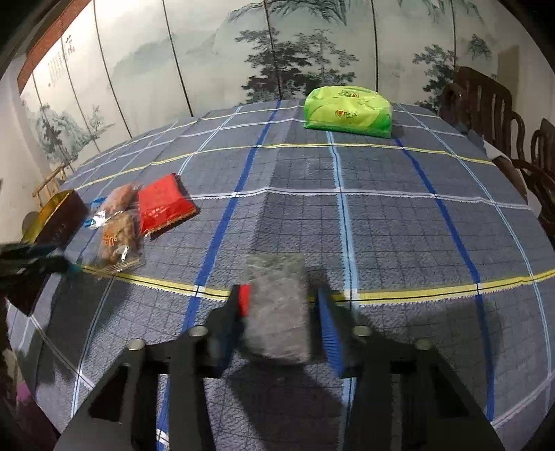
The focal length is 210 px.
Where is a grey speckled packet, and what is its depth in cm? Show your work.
Location: (276, 323)
Edge pixels: (248, 310), (308, 308)
Apparent span = √((308 - 248)² + (310 - 308)²) = 60 px
Physical span ≈ 2.9 cm
Depth = focal length · physical span / apparent span = 210 · 2.9 / 60 = 10.2 cm
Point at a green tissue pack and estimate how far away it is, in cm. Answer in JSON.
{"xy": [334, 108], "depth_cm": 26.4}
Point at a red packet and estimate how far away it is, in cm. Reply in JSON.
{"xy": [162, 205], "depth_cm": 19.5}
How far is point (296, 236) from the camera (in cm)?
16.3
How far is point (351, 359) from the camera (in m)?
0.063
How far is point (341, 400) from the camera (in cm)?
8.3
